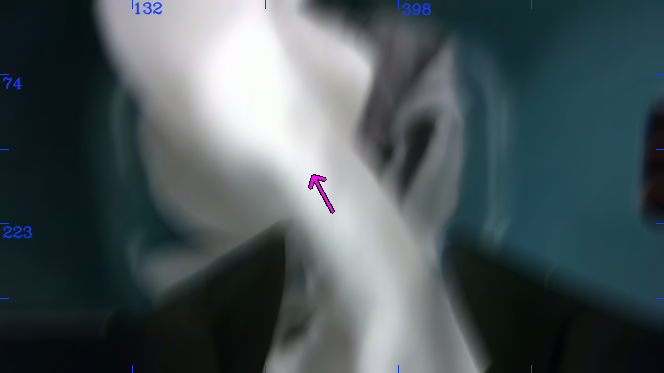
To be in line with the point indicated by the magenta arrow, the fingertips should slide 1.7 centimetres to the left.
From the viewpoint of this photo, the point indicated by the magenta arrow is 10.0 centimetres away.
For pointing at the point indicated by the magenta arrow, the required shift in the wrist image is up.
